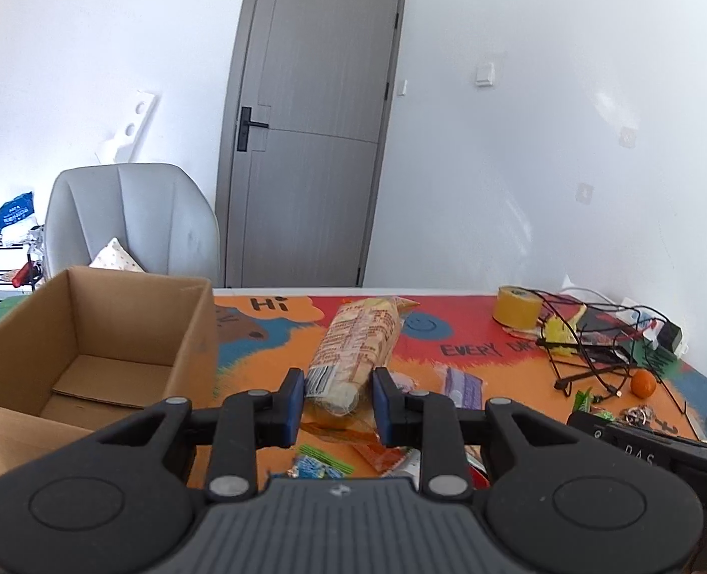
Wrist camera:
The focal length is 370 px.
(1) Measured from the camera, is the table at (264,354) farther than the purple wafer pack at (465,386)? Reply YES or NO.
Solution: YES.
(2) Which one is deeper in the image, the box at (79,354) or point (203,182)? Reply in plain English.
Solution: Point (203,182) is the farther one.
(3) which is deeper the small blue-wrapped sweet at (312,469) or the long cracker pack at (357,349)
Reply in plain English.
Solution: The small blue-wrapped sweet is deeper.
